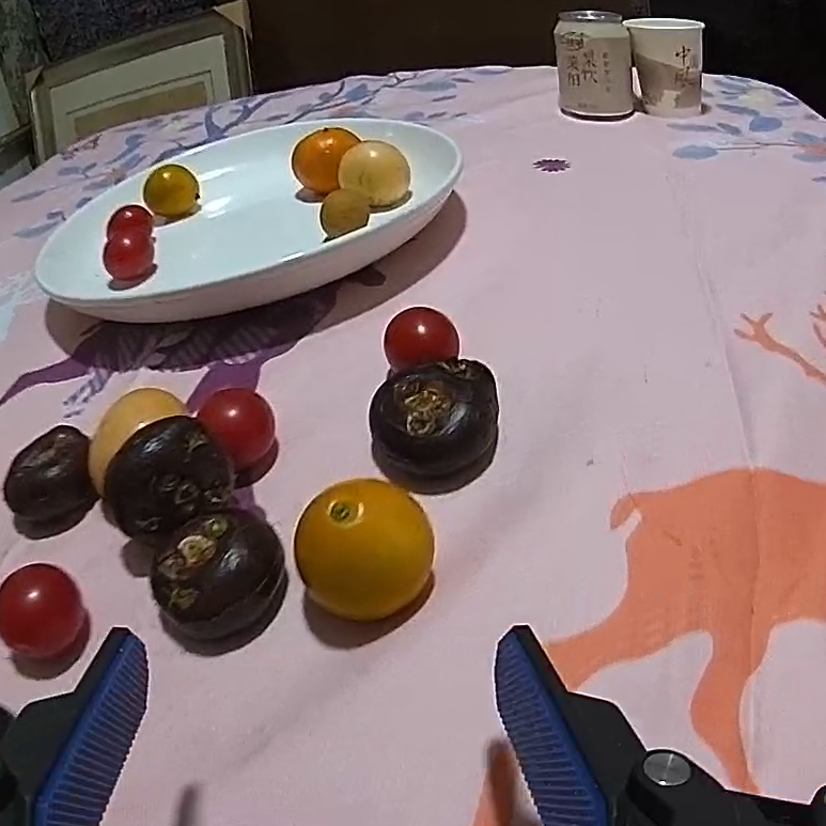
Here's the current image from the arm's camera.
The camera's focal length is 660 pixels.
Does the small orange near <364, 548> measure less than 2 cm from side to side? no
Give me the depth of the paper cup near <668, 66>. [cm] around 41.2 cm
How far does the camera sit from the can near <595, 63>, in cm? around 42.3 cm
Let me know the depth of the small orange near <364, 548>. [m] around 0.163 m
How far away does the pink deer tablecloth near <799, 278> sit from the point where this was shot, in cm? around 24.8 cm
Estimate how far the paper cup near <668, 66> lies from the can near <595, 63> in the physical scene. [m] around 0.066 m
